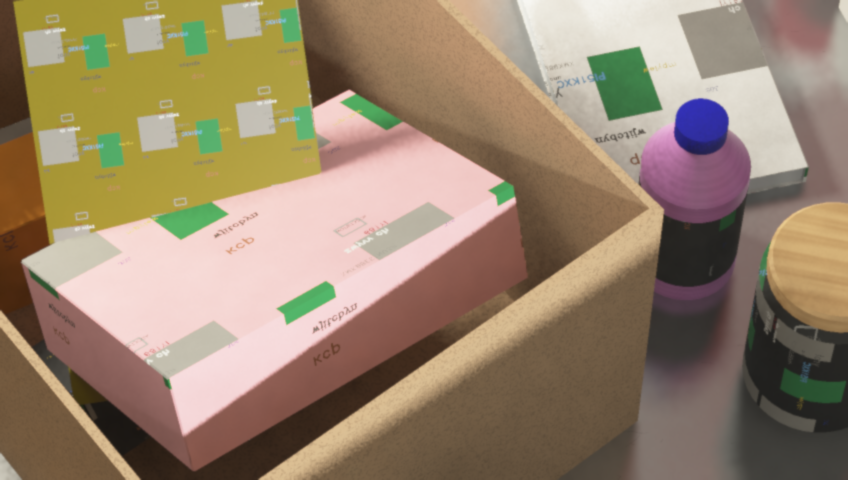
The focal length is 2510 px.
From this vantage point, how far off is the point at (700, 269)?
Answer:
4.8 ft.
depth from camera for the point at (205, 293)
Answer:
4.2 ft.
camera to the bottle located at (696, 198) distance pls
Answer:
4.6 ft.
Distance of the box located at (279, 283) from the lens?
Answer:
4.2 ft.
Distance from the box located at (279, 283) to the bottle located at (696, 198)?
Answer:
0.9 ft.
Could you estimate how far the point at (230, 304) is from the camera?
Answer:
4.2 ft.
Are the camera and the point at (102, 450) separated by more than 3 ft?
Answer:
Yes.
